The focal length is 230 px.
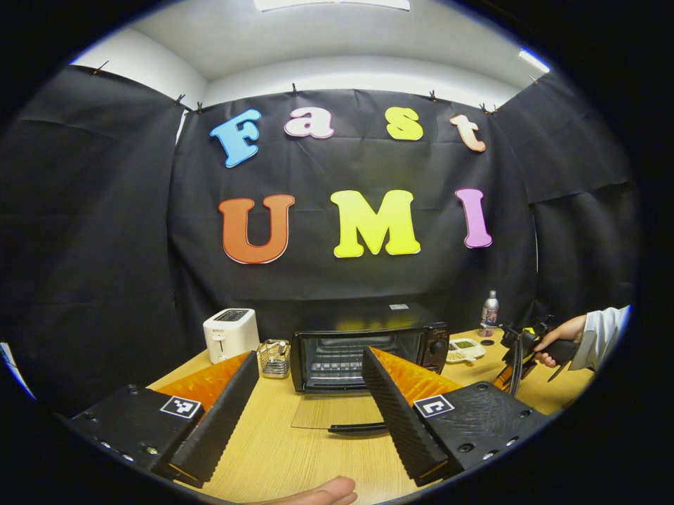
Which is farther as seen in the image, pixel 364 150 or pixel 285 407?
pixel 364 150

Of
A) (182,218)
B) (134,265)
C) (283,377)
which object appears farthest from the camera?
(182,218)

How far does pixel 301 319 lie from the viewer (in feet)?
2.802

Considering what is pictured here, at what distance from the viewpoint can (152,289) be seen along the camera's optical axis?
68.9cm

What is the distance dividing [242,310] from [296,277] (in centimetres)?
25.8

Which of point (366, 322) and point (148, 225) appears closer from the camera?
point (366, 322)

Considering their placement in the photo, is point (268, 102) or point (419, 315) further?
point (268, 102)

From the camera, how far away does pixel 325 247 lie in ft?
2.905

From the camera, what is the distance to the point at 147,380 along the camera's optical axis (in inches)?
21.18

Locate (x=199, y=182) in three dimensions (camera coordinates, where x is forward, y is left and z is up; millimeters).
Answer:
(841, 618, 375)

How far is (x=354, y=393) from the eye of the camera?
41.0cm

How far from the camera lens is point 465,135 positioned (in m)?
0.919

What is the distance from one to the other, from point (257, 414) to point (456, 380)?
479 mm

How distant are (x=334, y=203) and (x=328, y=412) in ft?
2.698

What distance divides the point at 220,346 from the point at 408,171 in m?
1.058

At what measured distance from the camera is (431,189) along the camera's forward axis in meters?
0.925

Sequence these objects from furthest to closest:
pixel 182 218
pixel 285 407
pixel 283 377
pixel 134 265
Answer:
pixel 182 218 → pixel 134 265 → pixel 283 377 → pixel 285 407

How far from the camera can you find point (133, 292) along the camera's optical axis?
0.598 meters

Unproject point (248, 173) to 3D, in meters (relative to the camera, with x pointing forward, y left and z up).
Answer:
(0.877, 0.382, 0.400)

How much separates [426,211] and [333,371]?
796 mm

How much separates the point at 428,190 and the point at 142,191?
4.133ft

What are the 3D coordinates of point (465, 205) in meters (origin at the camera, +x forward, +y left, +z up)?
(0.904, -0.606, 0.249)

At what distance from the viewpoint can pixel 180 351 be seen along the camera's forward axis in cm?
76.1
